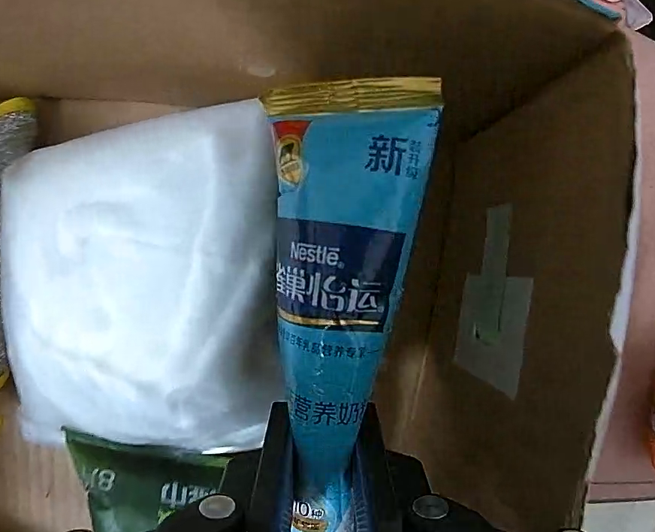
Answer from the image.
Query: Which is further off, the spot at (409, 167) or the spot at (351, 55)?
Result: I think the spot at (351, 55).
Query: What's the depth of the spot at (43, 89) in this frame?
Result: It's roughly 5.8 inches from the lens.
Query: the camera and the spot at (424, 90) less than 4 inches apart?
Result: Yes.
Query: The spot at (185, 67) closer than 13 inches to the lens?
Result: Yes.
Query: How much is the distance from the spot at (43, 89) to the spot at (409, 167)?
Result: About 6.0 inches.
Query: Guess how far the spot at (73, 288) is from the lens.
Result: That's 4.7 inches.
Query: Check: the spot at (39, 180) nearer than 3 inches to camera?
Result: No.
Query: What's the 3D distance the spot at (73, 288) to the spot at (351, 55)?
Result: Around 3.9 inches, point to point.
